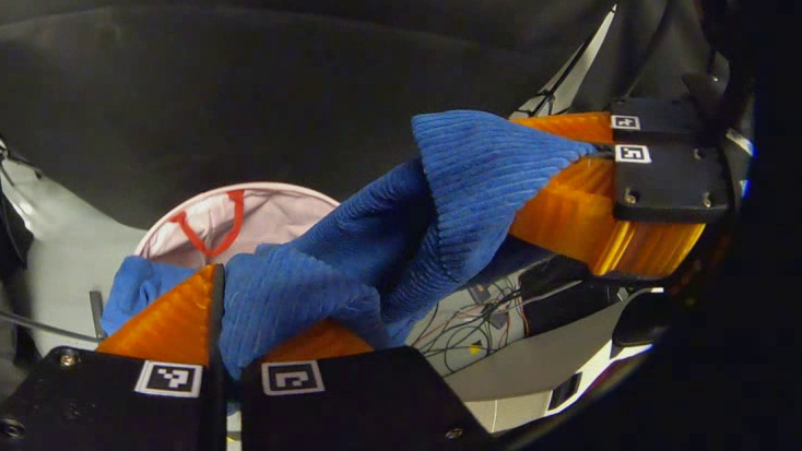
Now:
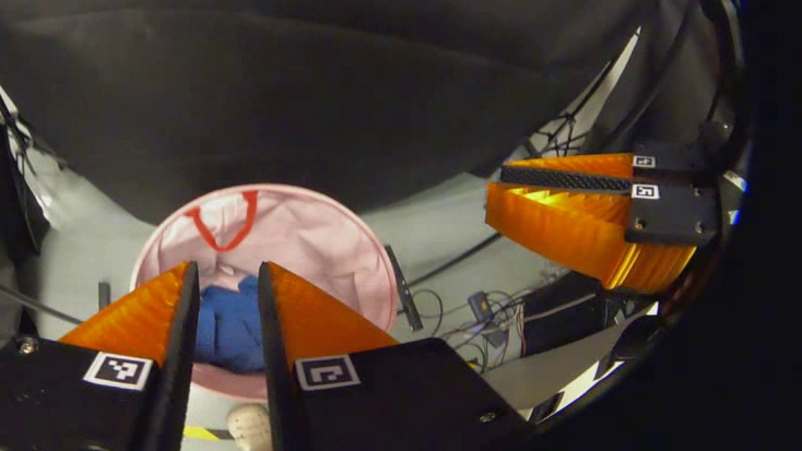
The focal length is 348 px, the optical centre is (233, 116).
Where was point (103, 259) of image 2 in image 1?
[91, 267]
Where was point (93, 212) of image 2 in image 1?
[75, 219]
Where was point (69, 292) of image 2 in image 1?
[61, 303]
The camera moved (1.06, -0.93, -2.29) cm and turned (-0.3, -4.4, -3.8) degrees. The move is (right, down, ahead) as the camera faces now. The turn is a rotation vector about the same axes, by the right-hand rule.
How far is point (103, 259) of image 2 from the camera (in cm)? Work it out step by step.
Same point in image 1: (91, 267)
Lens distortion: too large to triangulate
Depth by eye: about 70.0 cm
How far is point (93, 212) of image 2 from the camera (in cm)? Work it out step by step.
Same point in image 1: (75, 219)
Lens distortion: too large to triangulate
Depth by eye: about 77.5 cm
